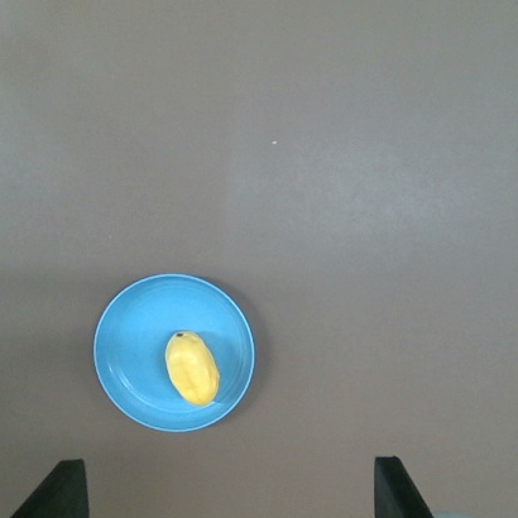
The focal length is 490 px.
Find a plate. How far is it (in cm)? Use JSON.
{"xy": [128, 388], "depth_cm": 62.1}
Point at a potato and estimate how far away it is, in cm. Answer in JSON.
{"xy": [192, 368], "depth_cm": 56.5}
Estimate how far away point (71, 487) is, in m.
0.137
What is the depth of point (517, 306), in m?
0.600
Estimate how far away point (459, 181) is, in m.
0.586
